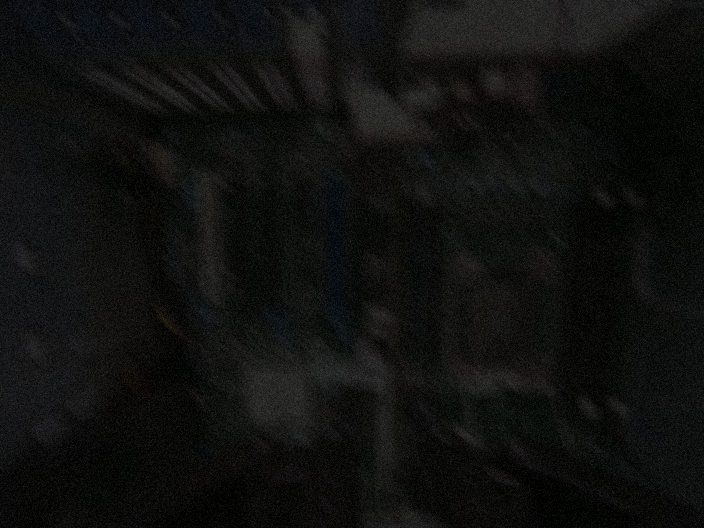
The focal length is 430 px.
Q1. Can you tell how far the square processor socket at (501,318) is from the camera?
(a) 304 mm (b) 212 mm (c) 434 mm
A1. a

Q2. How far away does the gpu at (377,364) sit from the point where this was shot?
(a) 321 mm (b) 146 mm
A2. b

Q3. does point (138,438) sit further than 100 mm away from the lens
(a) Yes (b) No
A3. a

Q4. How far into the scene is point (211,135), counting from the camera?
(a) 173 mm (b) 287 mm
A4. b

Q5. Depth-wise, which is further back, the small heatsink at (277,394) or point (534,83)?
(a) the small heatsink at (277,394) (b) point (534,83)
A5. a

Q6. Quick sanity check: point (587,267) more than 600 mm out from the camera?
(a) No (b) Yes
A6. a

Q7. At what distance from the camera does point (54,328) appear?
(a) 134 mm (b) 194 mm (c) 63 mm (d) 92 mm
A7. b

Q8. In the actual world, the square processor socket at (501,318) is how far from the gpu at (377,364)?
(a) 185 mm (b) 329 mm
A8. a

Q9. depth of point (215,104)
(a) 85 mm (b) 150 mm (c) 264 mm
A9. c

